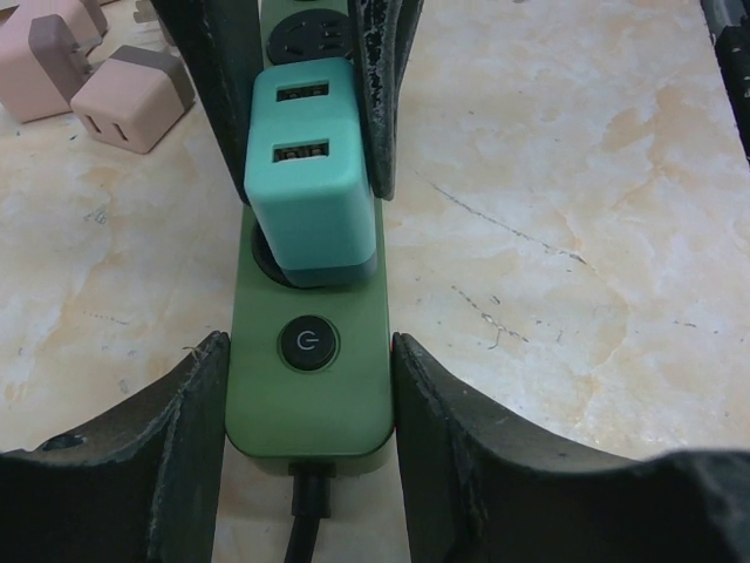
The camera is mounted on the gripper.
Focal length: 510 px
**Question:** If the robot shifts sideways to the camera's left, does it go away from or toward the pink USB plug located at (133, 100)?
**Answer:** toward

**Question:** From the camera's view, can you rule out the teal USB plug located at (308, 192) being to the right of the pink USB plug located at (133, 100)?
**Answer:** no

